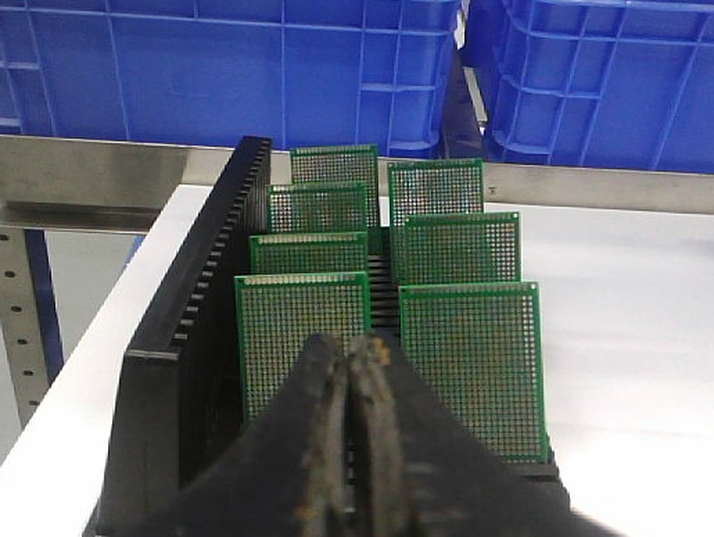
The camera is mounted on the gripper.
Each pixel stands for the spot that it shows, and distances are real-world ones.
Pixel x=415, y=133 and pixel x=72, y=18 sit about 12 in from each other.
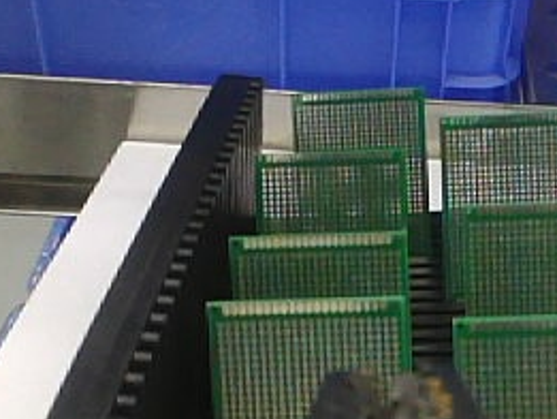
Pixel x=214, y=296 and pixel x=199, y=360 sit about 1 in from each other.
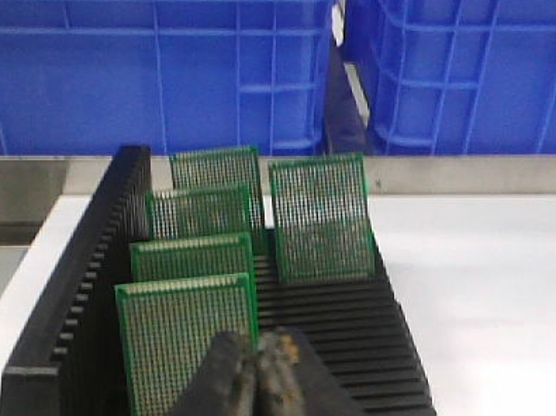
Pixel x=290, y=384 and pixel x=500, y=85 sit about 21 in from each other.
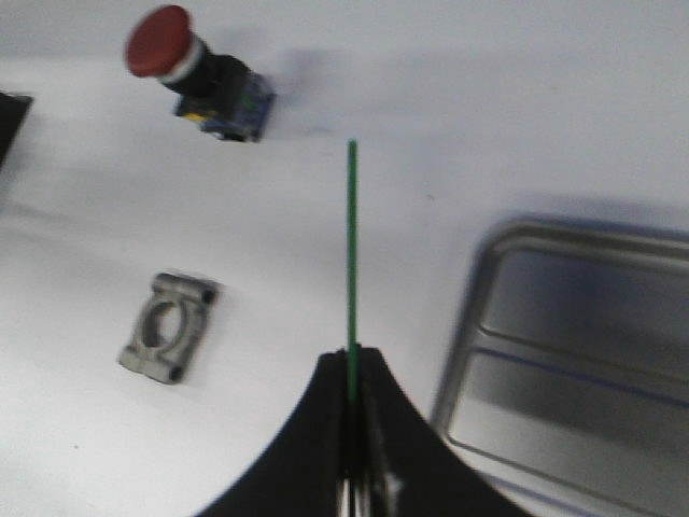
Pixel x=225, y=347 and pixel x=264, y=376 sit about 1 in from each other.
